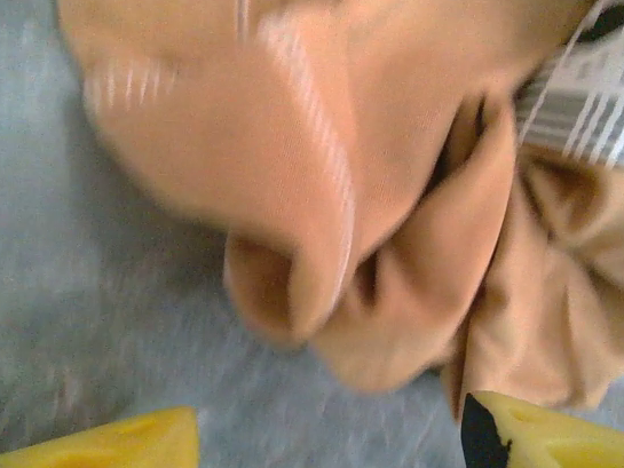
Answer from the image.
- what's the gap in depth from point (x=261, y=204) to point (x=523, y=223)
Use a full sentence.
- From the viewpoint, point (x=523, y=223) is farther than point (x=261, y=204) by approximately 42 mm.
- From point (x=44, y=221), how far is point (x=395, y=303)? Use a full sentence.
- Point (x=44, y=221) and point (x=395, y=303) sit about 77 mm from each other.
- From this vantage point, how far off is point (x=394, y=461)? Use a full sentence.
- Measured from the camera, point (x=394, y=461) is 171 mm away.
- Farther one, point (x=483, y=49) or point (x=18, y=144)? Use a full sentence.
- Out of point (x=483, y=49) and point (x=18, y=144), the one further from the camera is point (x=483, y=49).
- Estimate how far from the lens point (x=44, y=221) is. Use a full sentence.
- The distance from the camera to point (x=44, y=221) is 89 mm.
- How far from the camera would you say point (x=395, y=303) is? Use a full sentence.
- Point (x=395, y=303) sits 107 mm from the camera.
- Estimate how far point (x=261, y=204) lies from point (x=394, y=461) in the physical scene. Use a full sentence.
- Going straight from point (x=394, y=461) to point (x=261, y=204) covers 135 mm.
